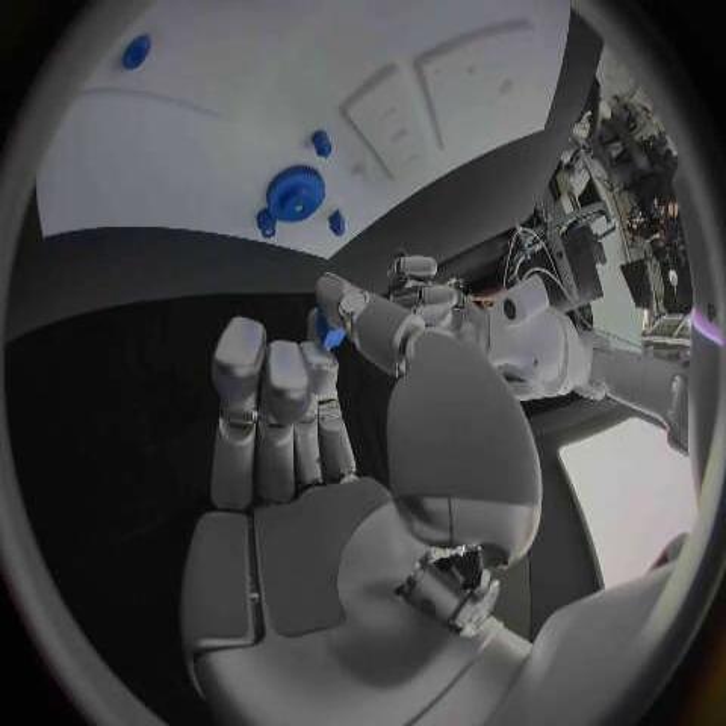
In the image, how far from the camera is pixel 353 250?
373 millimetres

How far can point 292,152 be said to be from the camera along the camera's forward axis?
0.136 meters

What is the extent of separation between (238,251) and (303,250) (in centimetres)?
10.2

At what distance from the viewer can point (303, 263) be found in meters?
0.343

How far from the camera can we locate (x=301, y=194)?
16.6 cm

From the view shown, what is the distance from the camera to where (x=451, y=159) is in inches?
7.59

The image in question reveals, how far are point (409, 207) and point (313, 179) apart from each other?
7.65 inches

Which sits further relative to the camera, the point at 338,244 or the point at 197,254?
the point at 338,244

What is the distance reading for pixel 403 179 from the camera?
0.214 metres

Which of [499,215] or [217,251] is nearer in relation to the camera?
[217,251]

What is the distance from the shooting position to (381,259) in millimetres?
468

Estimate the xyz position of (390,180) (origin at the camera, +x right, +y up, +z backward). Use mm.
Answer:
(42, 182, -214)

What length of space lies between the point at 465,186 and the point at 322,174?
246mm

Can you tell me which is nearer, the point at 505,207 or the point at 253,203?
the point at 253,203

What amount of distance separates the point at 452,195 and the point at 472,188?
0.126ft

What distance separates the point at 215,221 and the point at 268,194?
0.203 feet

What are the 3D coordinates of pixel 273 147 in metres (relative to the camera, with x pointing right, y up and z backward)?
(-0.069, 0.142, -0.124)

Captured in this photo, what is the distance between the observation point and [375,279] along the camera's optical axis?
1.938 feet

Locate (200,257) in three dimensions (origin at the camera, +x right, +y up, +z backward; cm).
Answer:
(-19.5, 10.5, -19.7)

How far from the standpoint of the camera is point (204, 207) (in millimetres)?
140

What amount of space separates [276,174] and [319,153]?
0.160ft

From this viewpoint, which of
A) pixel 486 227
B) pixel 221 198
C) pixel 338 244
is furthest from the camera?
pixel 486 227

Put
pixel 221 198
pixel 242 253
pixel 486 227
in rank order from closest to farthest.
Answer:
pixel 221 198 < pixel 242 253 < pixel 486 227
